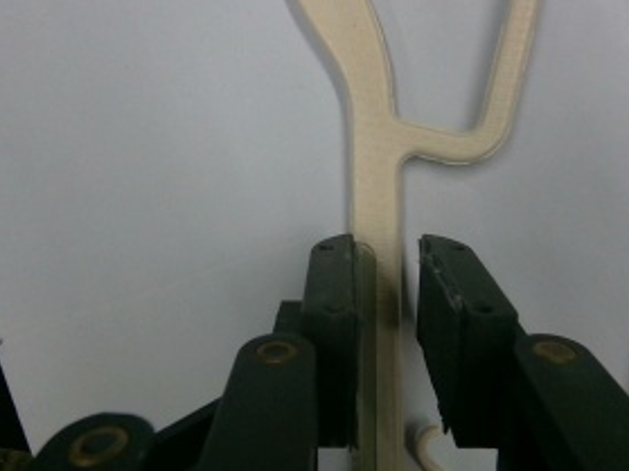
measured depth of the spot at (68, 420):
122mm.
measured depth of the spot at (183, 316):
120mm.
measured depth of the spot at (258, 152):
119mm.
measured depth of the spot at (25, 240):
124mm.
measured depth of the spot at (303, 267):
117mm.
